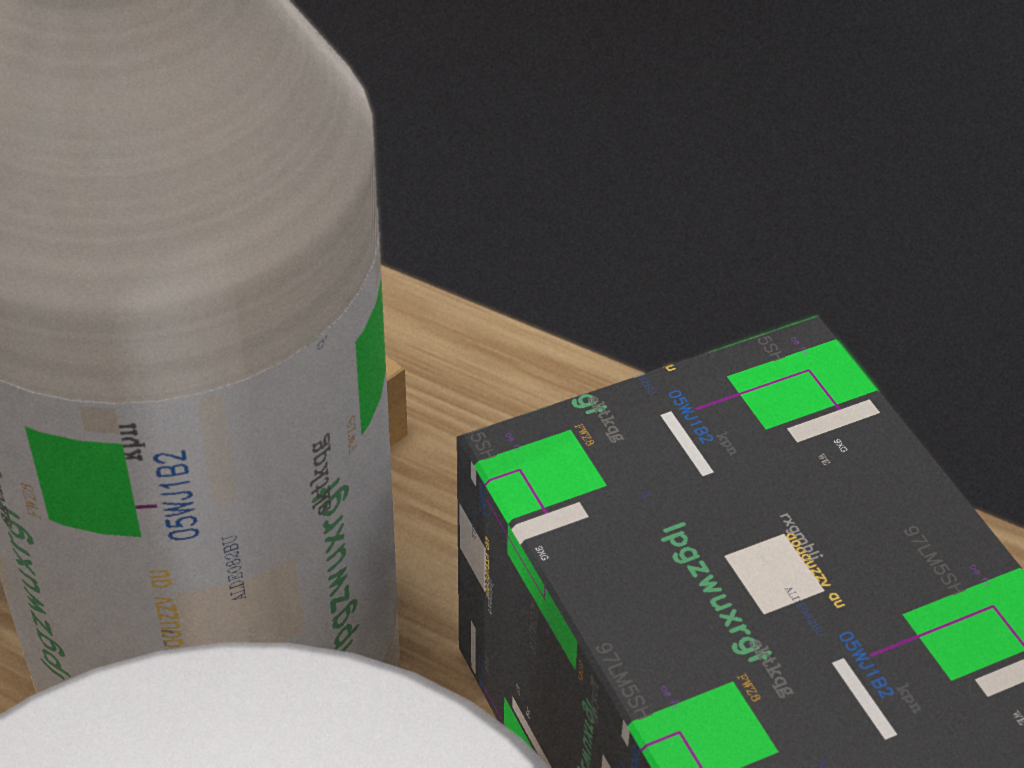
1. Is the point at (757,507) less than 18 cm away from where the picture was taken? Reply YES or NO.
NO
2. What's the z-distance of the point at (192,581) from the camera in centimeters? Reply in plain English.
From the lens, the point at (192,581) is about 27.9 cm away.
3. Compute the depth of the point at (191,461) in camera coordinates. Give it in centimeters. Reply in plain English.
The point at (191,461) has a depth from the camera of 26.0 cm.
4. Which of the point at (641,407) or the point at (26,738) is the shorter distance from the camera? Reply in plain English.
Weighing the point at (641,407) against the point at (26,738) for camera distance, the nearer is the point at (26,738).
5. Determine whether the point at (525,456) or the point at (866,137) is closer to the camera. Reply in plain English.
Comparing the point at (525,456) and the point at (866,137), the smaller distance from the camera belongs to the point at (525,456).
6. Now find how far the point at (866,137) is from the point at (26,738). Give it in centimeters. Reply in plain English.
The point at (26,738) and the point at (866,137) sit about 131.9 cm from each other.
7. Can you estimate how far the point at (192,581) is from the point at (757,507) in centimeters? Reply in plain English.
The estimated distance from the point at (192,581) to the point at (757,507) is 8.8 cm.
